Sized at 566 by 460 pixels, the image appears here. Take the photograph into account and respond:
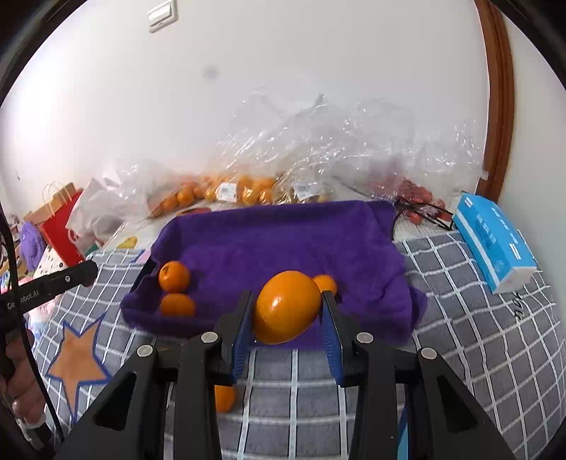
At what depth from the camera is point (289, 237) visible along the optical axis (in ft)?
1.064

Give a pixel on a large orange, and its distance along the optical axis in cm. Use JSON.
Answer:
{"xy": [287, 307], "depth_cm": 10.1}

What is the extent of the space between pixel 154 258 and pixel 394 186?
0.400 m

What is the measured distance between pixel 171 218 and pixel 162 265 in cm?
18.8

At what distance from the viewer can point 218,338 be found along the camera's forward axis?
0.074 m

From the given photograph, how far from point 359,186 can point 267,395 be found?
0.329 m

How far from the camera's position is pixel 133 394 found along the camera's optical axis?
41 millimetres

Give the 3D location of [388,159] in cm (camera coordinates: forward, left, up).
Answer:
(29.1, -15.6, 12.5)

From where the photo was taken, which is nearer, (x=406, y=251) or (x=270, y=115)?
(x=406, y=251)

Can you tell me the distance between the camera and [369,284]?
24.0 cm

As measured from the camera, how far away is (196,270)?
0.958ft

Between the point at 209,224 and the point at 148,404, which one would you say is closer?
the point at 148,404

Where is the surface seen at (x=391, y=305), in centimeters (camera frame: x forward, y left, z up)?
(19.1, -10.3, -6.3)

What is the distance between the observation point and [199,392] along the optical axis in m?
0.048

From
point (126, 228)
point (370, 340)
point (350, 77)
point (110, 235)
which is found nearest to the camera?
point (370, 340)

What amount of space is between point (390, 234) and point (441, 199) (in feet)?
0.539

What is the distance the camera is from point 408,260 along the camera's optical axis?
0.263 meters

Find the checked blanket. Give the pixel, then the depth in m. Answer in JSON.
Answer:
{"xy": [460, 318], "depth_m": 0.177}

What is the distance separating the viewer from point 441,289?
219 millimetres
